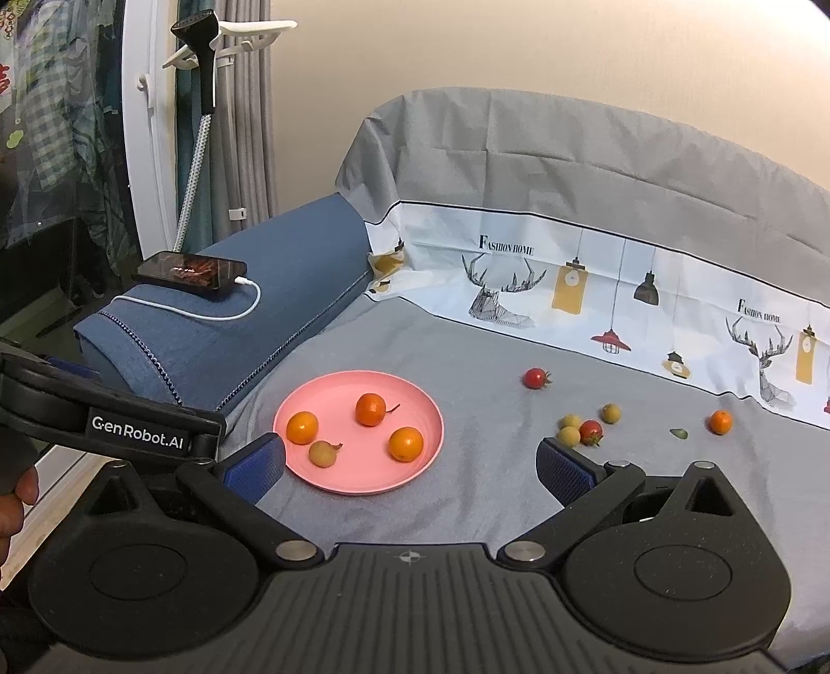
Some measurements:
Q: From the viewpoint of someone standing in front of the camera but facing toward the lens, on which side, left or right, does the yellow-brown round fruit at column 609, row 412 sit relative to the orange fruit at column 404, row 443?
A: left
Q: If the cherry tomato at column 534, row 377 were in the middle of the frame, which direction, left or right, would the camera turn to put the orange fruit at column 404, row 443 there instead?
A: left
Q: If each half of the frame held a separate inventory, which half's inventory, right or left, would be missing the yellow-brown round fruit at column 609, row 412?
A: left
